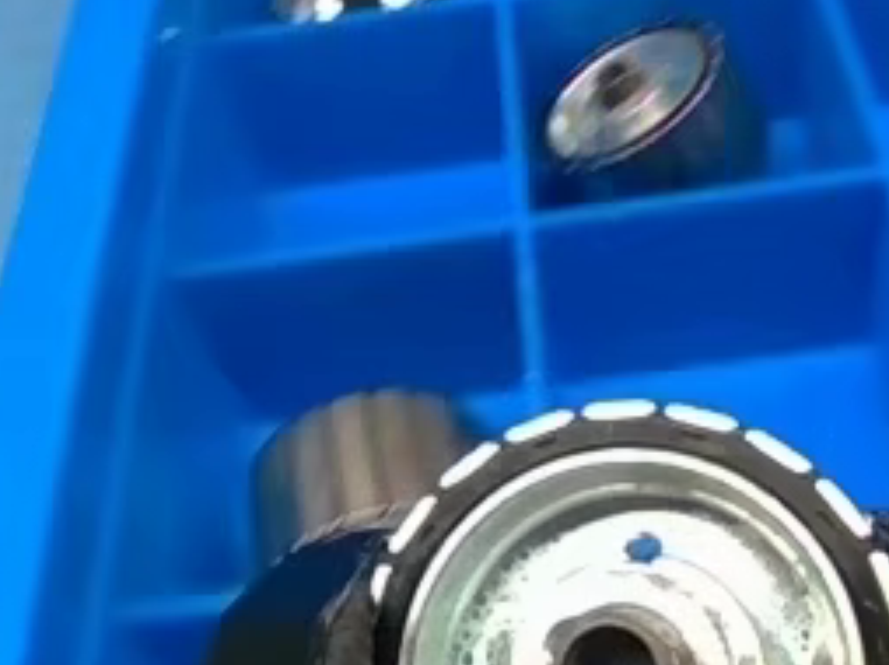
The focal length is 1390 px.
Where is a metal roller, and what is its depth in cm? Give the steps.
Location: (348, 460)
Opposite edges: (253, 497), (466, 428)
Span in the image = sqrt((466 - 253)**2 + (497 - 428)**2) = 224 px
True span ~ 2.7 cm
Distance = focal length * true span / span in the image = 1390 * 2.7 / 224 = 16.8 cm
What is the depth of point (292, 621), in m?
0.09
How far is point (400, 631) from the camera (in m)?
0.09
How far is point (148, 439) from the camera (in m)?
0.17
